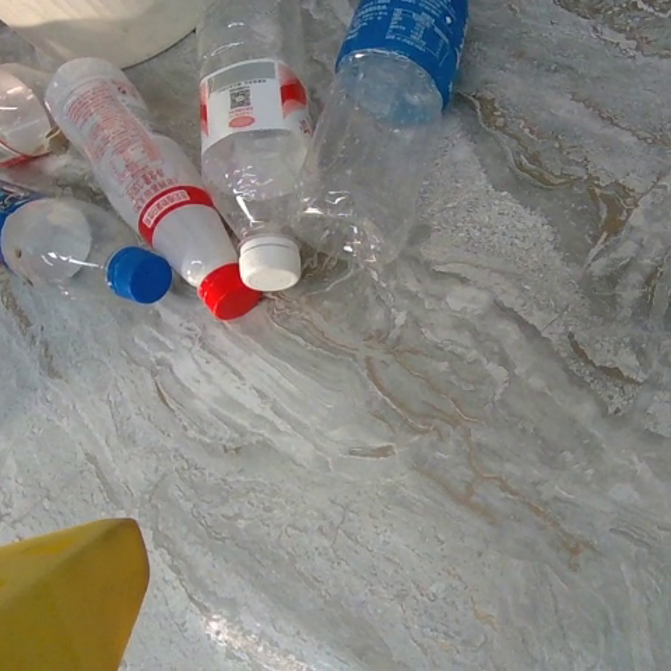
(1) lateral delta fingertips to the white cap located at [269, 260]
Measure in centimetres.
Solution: Looks like 7.3 centimetres to the left.
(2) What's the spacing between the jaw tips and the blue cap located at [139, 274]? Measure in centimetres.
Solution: Approximately 26.7 centimetres.
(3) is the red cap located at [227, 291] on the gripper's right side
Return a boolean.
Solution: false
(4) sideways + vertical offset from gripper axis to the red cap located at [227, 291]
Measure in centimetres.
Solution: Shift 10.1 centimetres to the left and 3.3 centimetres down.
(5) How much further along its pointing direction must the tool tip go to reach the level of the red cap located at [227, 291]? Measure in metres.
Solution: 0.212 metres ahead.
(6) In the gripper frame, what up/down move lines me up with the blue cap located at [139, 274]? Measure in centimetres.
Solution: It's 2.6 centimetres down.
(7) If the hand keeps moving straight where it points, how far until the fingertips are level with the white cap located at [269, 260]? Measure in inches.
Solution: 8.0 inches forward.
